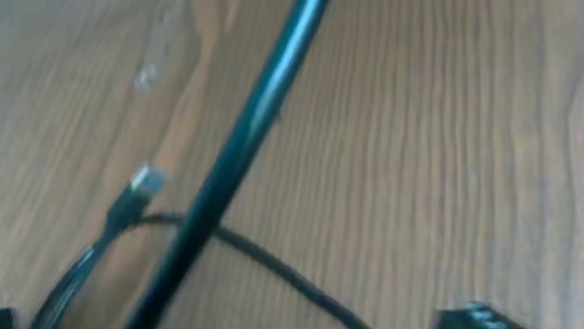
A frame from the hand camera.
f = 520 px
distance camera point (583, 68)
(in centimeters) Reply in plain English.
Looking through the camera, point (583, 68) is about 24.7 cm away.
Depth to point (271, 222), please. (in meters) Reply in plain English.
Looking through the camera, point (271, 222) is about 0.233 m away.
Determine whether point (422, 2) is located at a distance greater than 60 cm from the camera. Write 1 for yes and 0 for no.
0
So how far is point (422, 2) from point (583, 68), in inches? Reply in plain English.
Taking depth into account, point (422, 2) and point (583, 68) are 3.4 in apart.
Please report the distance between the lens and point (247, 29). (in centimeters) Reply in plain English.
The range from the camera to point (247, 29) is 30.7 cm.
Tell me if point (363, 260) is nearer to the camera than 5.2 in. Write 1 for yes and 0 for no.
0
